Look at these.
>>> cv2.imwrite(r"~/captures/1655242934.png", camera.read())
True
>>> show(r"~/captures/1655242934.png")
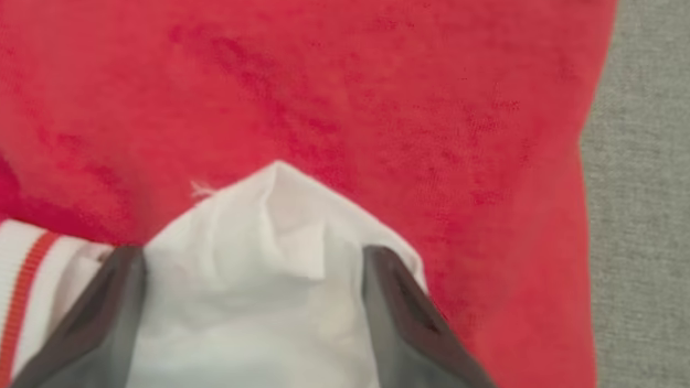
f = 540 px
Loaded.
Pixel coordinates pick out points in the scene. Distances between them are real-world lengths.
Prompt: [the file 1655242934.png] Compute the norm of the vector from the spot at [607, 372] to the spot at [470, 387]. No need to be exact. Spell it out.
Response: Ten centimetres

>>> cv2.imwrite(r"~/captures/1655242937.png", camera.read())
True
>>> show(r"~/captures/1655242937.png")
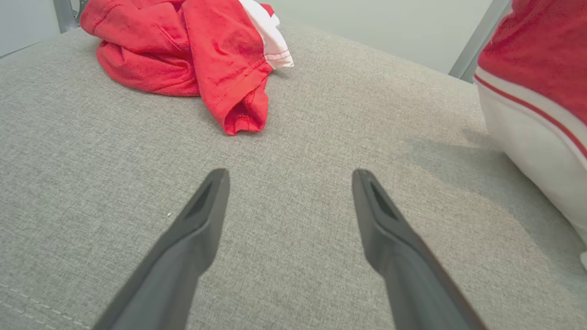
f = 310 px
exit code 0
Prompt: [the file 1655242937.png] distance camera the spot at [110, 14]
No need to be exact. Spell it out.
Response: Twenty-four centimetres

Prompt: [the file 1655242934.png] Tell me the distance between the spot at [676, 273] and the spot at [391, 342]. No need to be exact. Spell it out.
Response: Twelve centimetres

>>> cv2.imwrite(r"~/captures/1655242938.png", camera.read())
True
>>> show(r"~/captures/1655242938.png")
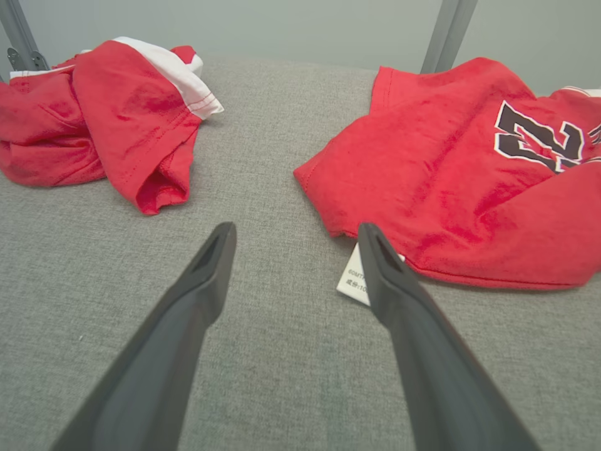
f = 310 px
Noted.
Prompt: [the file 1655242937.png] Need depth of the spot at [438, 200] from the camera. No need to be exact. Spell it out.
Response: Twenty-four centimetres

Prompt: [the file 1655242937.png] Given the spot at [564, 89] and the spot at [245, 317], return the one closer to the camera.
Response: The spot at [245, 317]

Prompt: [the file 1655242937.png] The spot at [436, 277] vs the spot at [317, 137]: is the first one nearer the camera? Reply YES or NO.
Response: YES

